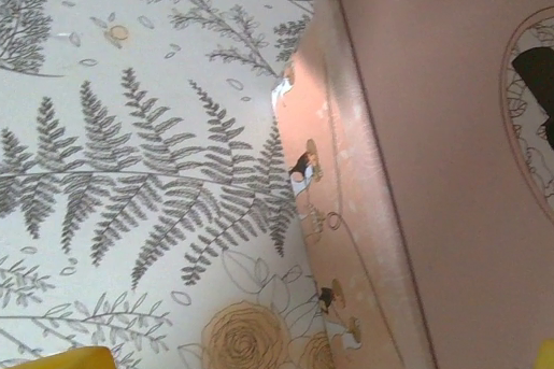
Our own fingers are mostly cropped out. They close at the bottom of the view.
Question: distance left right from fingers to the pink rectangular box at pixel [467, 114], in cm?
Answer: right: 5.3 centimeters

Question: What's the approach distance from the fingertips to the pink rectangular box, in cm?
Answer: 8.5 centimeters

Question: How much do I need to move up or down, in my own frame, to center the gripper on the pink rectangular box, in cm?
Answer: up: 3.7 centimeters

